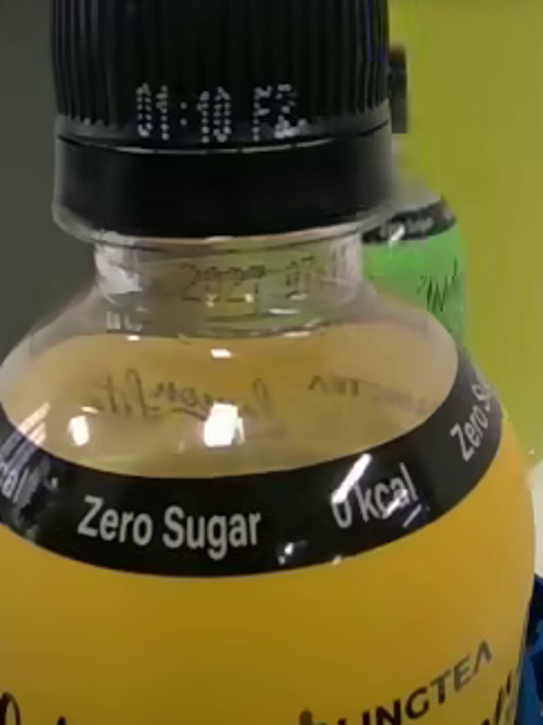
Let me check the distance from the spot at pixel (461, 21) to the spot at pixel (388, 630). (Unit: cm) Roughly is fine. 26 cm
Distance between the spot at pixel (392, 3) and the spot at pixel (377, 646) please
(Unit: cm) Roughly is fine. 26 cm
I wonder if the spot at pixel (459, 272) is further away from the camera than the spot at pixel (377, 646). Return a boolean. True
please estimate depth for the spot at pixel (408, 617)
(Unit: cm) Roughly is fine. 9 cm
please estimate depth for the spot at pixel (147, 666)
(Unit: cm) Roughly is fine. 8 cm
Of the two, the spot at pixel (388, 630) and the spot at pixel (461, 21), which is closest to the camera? The spot at pixel (388, 630)
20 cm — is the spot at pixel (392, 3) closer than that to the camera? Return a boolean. False
